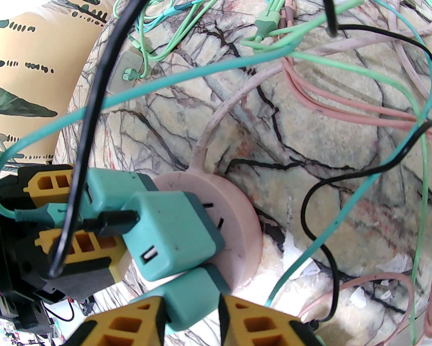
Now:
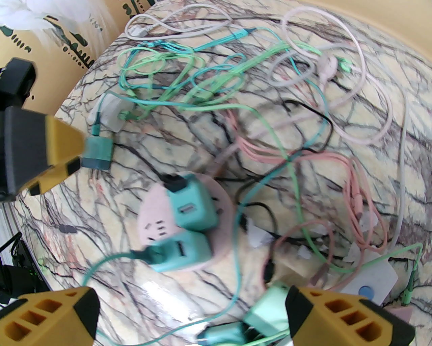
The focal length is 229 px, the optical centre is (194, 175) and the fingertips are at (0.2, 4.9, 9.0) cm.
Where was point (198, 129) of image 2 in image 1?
[217, 81]
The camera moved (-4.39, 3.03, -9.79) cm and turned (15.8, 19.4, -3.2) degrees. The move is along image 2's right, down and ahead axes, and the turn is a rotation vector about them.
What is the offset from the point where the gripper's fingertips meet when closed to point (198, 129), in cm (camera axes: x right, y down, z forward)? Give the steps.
Same point in image 1: (217, 81)
Lens distortion: small
With the camera's turn undone = (217, 81) rotated by (-15.8, -19.4, 3.2) degrees = (142, 147)
Parallax in x = 142 - 198 = -56 px
Pixels from centre = 142 - 194 = -52 px
Depth = (focal length × move right - pixels from centre × move ahead) / parallax = (229 × (-4.39) - (-52) × (-9.79)) / (-56) = (-1005.31 - 509.08) / (-56) = -1514.39 / (-56) = 27.0 cm
Right of the camera = (x - centre x) × depth / focal length = (198 - 194) × 27.0 / 229 = 0.5 cm
Down from the camera = (y - centre y) × depth / focal length = (129 - 175) × 27.0 / 229 = -5.4 cm
From the fingertips = (right, down, depth) - fingertips = (0.5, -5.4, 27.0) - (0.2, 4.9, 9.0) = (0.3, -10.3, 18.0) cm
Is that point where the fingertips would close? no
